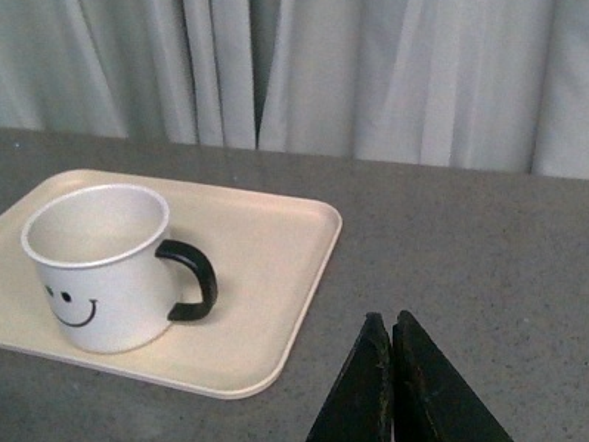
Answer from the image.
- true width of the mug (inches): 3.3
